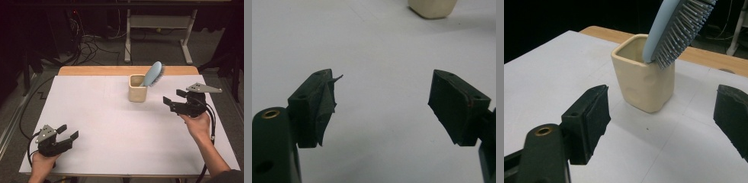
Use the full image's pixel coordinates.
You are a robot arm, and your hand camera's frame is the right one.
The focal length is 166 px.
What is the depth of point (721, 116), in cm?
9.6
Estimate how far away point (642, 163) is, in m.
0.235
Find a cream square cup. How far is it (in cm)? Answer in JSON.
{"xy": [644, 78], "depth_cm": 23.4}
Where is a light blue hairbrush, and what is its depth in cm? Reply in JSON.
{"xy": [678, 29], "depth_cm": 16.0}
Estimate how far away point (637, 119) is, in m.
0.291
